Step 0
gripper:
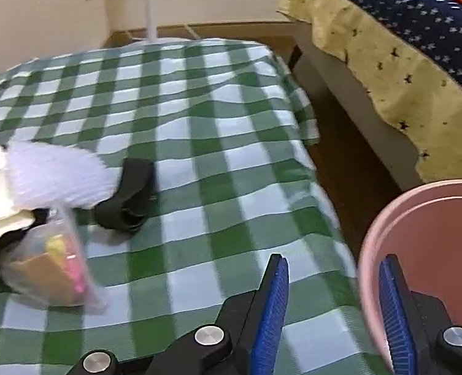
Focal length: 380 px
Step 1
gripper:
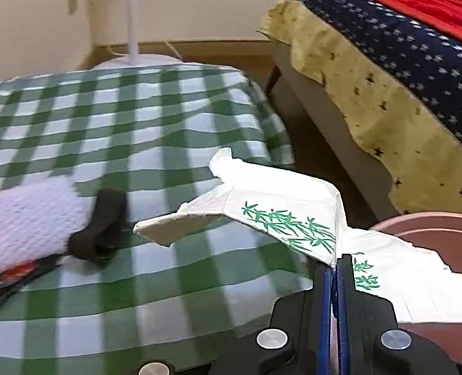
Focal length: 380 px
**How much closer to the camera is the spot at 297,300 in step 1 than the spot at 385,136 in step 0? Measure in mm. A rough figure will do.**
518 millimeters.

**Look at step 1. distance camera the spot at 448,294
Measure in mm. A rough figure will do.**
Approx. 122 millimeters.

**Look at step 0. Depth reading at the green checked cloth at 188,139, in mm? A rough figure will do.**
Approx. 341 millimeters.

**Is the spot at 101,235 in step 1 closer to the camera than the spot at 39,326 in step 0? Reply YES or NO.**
NO.

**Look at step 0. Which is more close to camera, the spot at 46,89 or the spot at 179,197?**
The spot at 179,197.

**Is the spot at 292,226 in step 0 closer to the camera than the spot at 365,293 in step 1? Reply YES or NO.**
NO.

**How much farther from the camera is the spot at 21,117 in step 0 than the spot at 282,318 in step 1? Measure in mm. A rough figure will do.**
325 millimeters.

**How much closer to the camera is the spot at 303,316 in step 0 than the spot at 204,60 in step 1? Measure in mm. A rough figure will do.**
1328 millimeters.

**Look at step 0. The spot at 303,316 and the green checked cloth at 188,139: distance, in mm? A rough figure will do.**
Approx. 198 millimeters.

